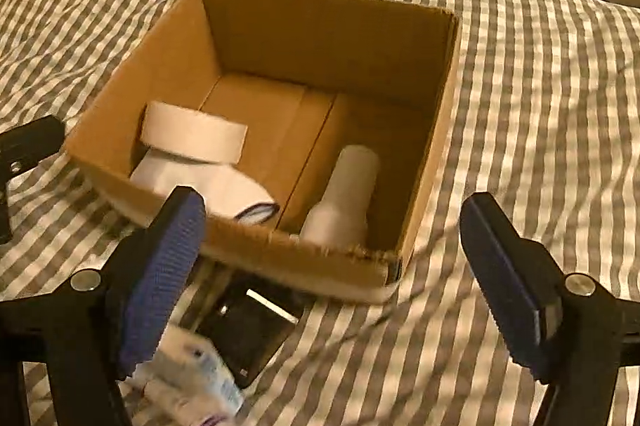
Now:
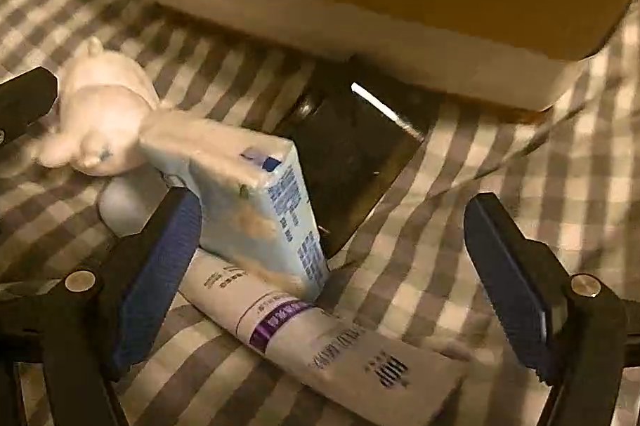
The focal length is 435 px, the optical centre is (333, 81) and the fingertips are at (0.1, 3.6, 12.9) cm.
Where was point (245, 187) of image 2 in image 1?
[185, 363]
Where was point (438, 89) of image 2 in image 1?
[310, 291]
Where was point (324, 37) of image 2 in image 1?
[233, 262]
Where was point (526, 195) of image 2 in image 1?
[365, 357]
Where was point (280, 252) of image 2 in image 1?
[209, 390]
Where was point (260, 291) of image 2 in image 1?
[200, 409]
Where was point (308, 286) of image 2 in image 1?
[229, 406]
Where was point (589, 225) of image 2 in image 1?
[404, 378]
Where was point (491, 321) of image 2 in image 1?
out of view
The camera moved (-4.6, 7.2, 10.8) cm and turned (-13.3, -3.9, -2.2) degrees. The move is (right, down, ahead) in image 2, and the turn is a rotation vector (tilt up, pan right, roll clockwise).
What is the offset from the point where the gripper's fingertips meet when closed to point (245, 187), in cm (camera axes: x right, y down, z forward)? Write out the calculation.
Same point in image 1: (185, 363)
Lens distortion: too large to triangulate
Estimated depth ≈ 11.1 cm
Right of the camera = (x - centre x) · depth / focal length = (245 - 333) · 11.1 / 435 = -2.2 cm
Down from the camera = (y - centre y) · depth / focal length = (187 - 81) · 11.1 / 435 = 2.7 cm
Offset = (right, down, depth) - fingertips = (-2.2, 2.7, 11.1) - (0.1, 3.6, 12.9) = (-2.3, -0.9, -1.8) cm
Between the fingers? maybe
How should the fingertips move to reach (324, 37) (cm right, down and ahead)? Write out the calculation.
Same point in image 1: (233, 262)
Lens distortion: too large to triangulate
Estimated depth ≈ 17.9 cm
Right of the camera = (x - centre x) · depth / focal length = (324 - 333) · 17.9 / 435 = -0.4 cm
Down from the camera = (y - centre y) · depth / focal length = (37 - 81) · 17.9 / 435 = -1.8 cm
Offset = (right, down, depth) - fingertips = (-0.4, -1.8, 17.9) - (0.1, 3.6, 12.9) = (-0.5, -5.4, 5.0) cm
Between the fingers? no
